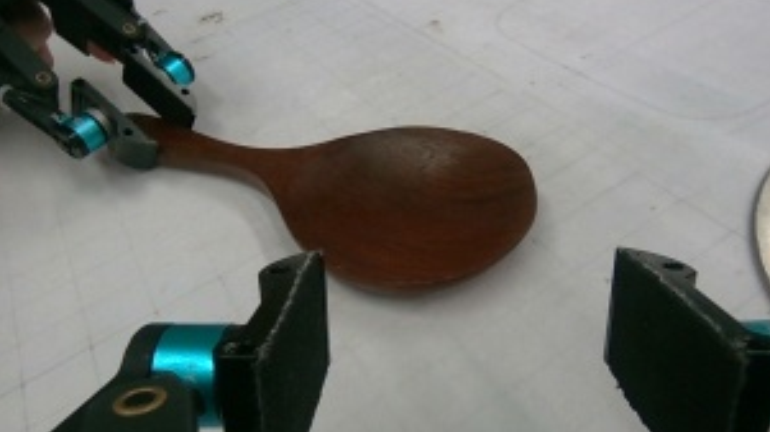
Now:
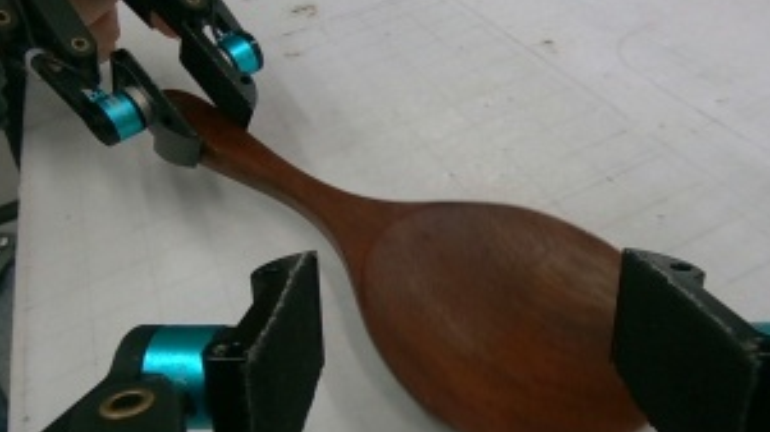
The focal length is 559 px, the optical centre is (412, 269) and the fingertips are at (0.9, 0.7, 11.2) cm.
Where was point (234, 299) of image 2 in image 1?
[149, 273]
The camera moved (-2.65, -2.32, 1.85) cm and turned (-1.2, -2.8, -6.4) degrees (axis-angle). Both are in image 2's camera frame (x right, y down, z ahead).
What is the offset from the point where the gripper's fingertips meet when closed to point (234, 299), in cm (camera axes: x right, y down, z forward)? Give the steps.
Same point in image 1: (149, 273)
Lens distortion: small
Without the rotation = (149, 273) rotated by (1.2, 2.8, 6.4) degrees = (183, 234)
Shift in y = 234 − 299 = -65 px
Pixels from centre = 234 − 269 = -35 px
Depth = (focal length × move down − pixels from centre × move ahead) ÷ shift = (559 × (-2.32) − (-35) × 1.85) ÷ (-65) = (-1296.88 − (-64.75)) ÷ (-65) = -1232.13 ÷ (-65) = 19.0 cm
Right of the camera = (x − centre x) × depth ÷ focal length = (234 − 412) × 19.0 ÷ 559 = -6.1 cm
Down from the camera = (y − centre y) × depth ÷ focal length = (299 − 269) × 19.0 ÷ 559 = 1.0 cm
From the fingertips = (right, down, depth) − fingertips = (-6.1, 1.0, 19.0) − (0.9, 0.7, 11.2) = (-7.0, 0.3, 7.8) cm
Would closing now pinch that exact spot? no
